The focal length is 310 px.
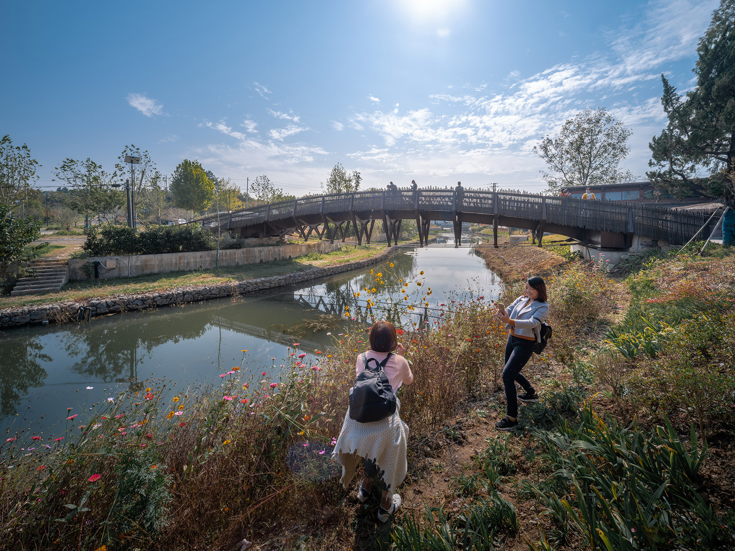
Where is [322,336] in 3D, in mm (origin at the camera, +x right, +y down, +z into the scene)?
(-1612, 2160, 11133)

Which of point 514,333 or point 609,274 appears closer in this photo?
point 514,333

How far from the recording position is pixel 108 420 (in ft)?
9.23

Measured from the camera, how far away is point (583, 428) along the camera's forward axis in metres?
2.73

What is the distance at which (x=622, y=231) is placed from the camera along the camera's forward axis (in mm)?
13781

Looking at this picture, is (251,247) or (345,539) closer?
(345,539)

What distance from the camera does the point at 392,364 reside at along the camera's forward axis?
8.32 ft

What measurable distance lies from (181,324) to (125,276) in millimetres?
7490

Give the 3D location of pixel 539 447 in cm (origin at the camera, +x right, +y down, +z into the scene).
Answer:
(174, 174, 315)

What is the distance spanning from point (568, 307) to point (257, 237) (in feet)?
75.9

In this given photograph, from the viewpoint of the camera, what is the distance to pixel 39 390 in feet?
23.9

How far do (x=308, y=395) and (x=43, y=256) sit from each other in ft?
67.9

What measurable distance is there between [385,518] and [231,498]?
133 centimetres

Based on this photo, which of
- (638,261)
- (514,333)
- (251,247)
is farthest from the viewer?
(251,247)

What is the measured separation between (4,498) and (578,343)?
25.1 ft

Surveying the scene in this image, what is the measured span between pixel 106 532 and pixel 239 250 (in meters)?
22.2

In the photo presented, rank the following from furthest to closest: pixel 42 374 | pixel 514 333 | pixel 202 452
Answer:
pixel 42 374 → pixel 514 333 → pixel 202 452

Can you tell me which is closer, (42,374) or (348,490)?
(348,490)

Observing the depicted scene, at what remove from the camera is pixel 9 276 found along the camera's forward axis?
13695 millimetres

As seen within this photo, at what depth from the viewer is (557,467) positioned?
266 cm

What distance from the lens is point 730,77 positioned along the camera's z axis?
50.0 feet

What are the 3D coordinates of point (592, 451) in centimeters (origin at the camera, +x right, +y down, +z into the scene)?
(179, 140, 248)

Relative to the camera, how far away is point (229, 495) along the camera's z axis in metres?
2.69
